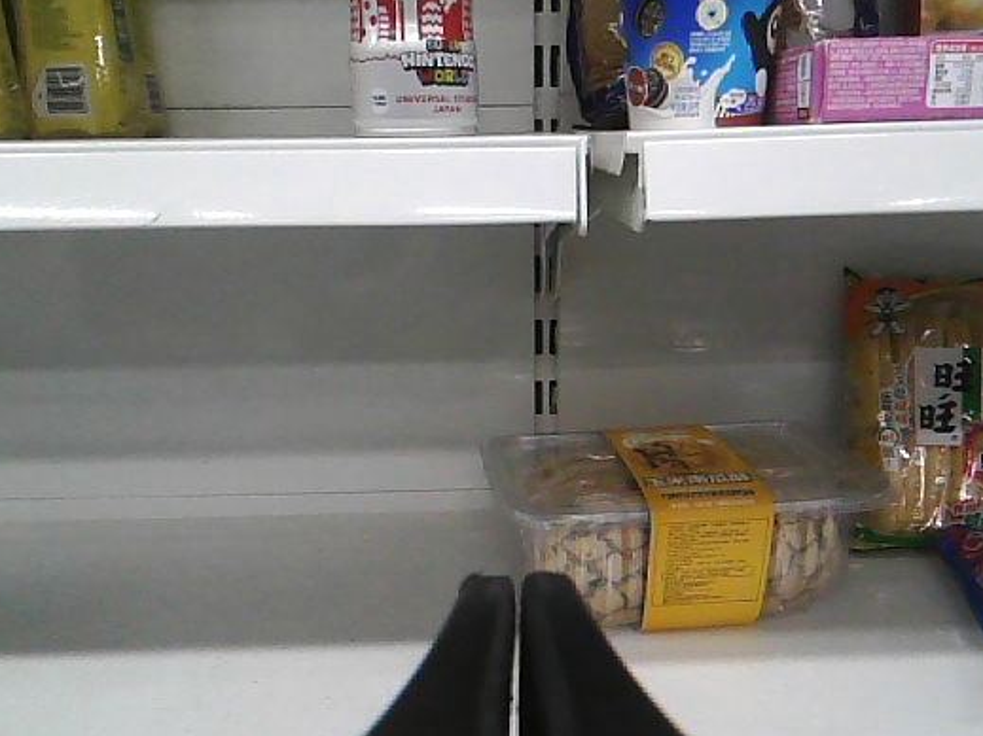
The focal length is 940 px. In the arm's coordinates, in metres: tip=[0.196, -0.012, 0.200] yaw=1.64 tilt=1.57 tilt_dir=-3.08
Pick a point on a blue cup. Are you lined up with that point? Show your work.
Blue cup: pixel (696, 50)
Spot straight below the gripper: below the image
Error right in the image ≈ 0.089 m
Error up in the image ≈ 0.377 m
Image right, in the arm's axes = (cos(yaw), sin(yaw)) = (cos(1.64), sin(1.64)) = (-0.069, 0.998)
Image up, in the arm's axes = (-sin(yaw), cos(yaw)) = (-0.998, -0.069)
Move = error right * image right + error up * image up = 0.089 * (-0.069, 0.998) + 0.377 * (-0.998, -0.069) = (-0.382, 0.063) m
New position = tip + move = (0.196, -0.012) + (-0.382, 0.063) = (-0.186, 0.051) m
Distance to move = sqrt((-0.382)^2 + 0.063^2) = 0.387 m
Lined up (within 0.02 m)? 0.387 >= 0.02, so no
